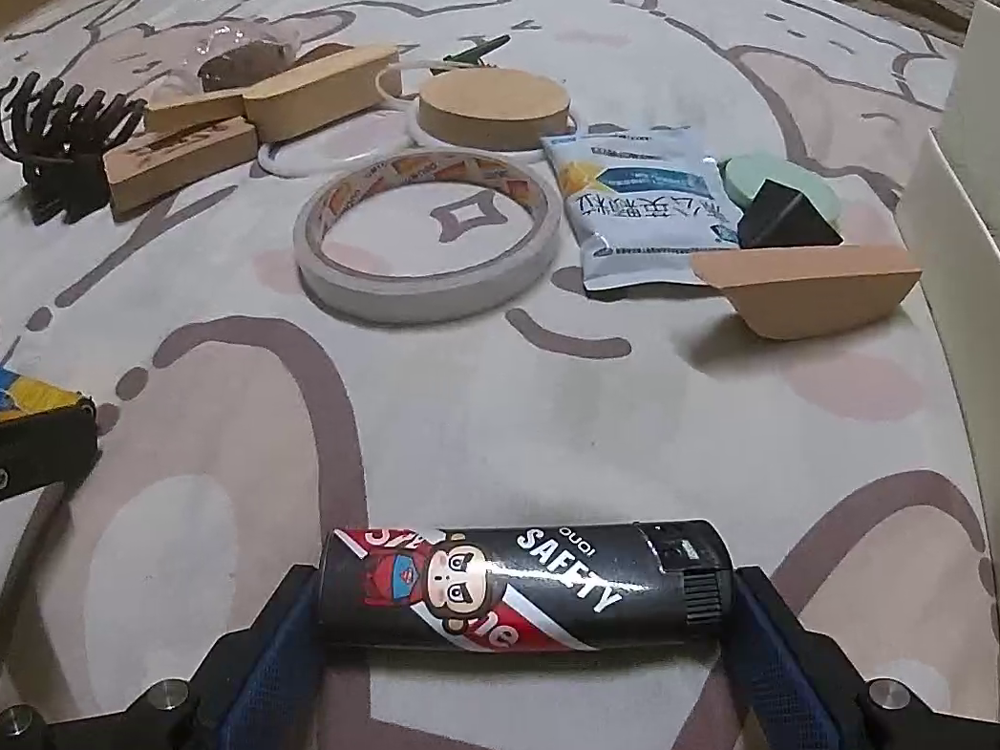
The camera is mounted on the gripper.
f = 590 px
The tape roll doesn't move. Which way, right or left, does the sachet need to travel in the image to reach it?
Left.
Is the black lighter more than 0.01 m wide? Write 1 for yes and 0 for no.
1
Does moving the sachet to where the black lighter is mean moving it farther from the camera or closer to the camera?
Closer.
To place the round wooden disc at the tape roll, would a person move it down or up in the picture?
Down.
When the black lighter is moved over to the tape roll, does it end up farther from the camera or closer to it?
Farther.
